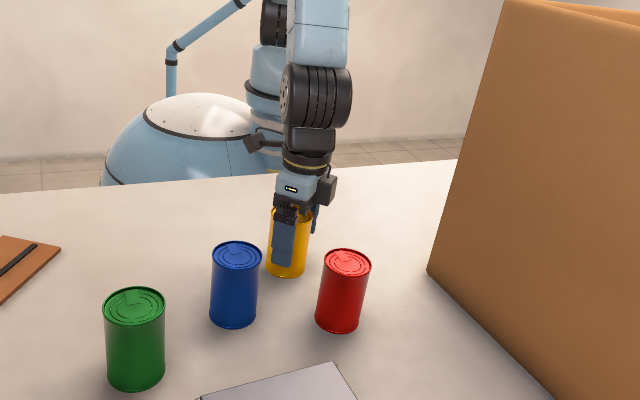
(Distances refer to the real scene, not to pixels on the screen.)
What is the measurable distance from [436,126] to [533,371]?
3.064m

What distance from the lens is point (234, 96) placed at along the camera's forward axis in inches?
110.45

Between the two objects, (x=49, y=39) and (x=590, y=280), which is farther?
(x=49, y=39)

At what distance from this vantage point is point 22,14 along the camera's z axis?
2.200 meters

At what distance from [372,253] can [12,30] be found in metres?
2.124

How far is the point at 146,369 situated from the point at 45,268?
0.268 m

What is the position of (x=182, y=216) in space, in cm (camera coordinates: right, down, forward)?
(-23.3, 2.8, 87.0)

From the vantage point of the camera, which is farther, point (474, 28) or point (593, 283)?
point (474, 28)

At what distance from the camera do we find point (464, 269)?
0.739 meters

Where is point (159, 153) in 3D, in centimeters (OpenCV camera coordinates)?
(-36.9, -10.7, 118.1)

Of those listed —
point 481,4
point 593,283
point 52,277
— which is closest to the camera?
point 593,283

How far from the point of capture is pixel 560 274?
59.6 centimetres

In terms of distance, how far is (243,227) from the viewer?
0.867 meters

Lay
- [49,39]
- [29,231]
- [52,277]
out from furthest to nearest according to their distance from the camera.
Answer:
[49,39] → [29,231] → [52,277]

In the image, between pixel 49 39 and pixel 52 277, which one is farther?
pixel 49 39

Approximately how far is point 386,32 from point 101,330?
9.040ft

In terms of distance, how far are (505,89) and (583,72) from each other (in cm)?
10.7

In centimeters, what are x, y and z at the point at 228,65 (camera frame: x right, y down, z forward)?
(-48.3, -70.9, 270.7)

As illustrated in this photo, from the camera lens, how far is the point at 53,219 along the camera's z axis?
0.808m

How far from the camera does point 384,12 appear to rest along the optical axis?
296.5cm

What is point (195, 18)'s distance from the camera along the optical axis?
2521mm

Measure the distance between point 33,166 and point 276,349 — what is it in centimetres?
226.7

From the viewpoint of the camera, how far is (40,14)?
2.229m
